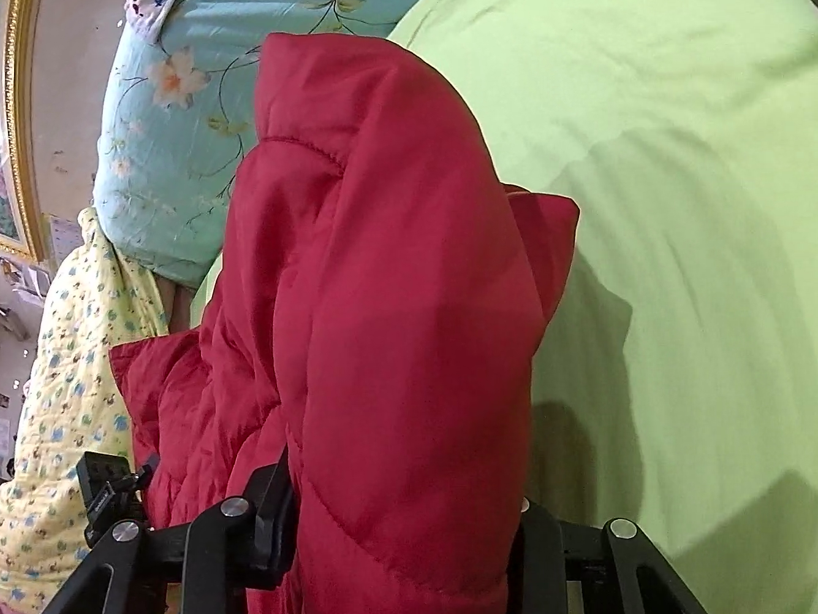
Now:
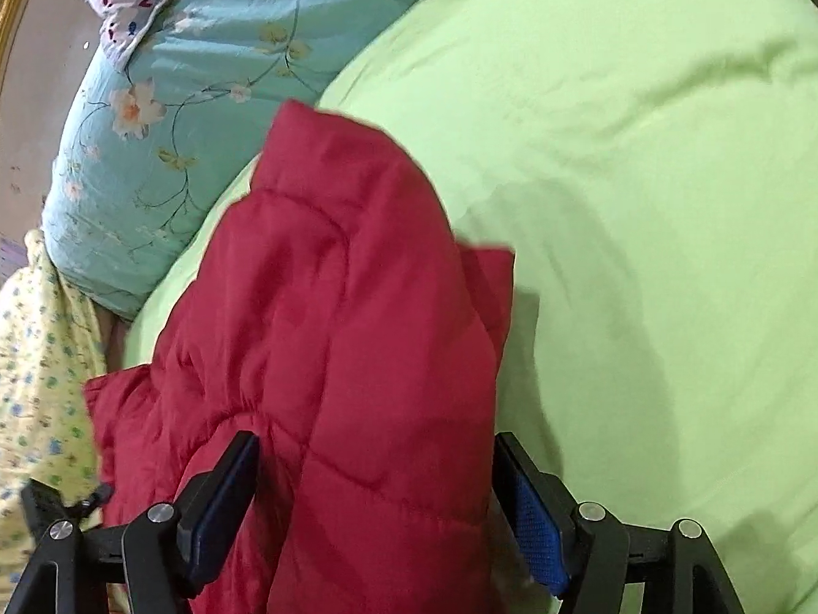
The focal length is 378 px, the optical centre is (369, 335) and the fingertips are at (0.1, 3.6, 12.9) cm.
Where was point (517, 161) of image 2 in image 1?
[616, 123]
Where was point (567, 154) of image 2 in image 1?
[674, 120]
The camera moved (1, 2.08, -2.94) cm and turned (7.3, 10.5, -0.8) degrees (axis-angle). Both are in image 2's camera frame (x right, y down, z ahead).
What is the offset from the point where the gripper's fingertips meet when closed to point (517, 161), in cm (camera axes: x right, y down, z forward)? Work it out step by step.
Same point in image 1: (616, 123)
Lens distortion: too large to triangulate
Depth ≈ 20.0 cm
Right of the camera ≈ 9.0 cm
Down from the camera ≈ -10.6 cm
From the fingertips = (right, down, depth) − fingertips = (9.0, -10.6, 20.0) − (0.1, 3.6, 12.9) = (8.9, -14.2, 7.1) cm
Would closing now pinch that exact spot? no
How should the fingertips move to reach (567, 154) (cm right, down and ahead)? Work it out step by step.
Same point in image 1: (674, 120)
Lens distortion: too large to triangulate
Depth ≈ 17.1 cm
Right of the camera ≈ 10.9 cm
Down from the camera ≈ -10.0 cm
From the fingertips = (right, down, depth) − fingertips = (10.9, -10.0, 17.1) − (0.1, 3.6, 12.9) = (10.8, -13.6, 4.2) cm
Would closing now pinch that exact spot? no
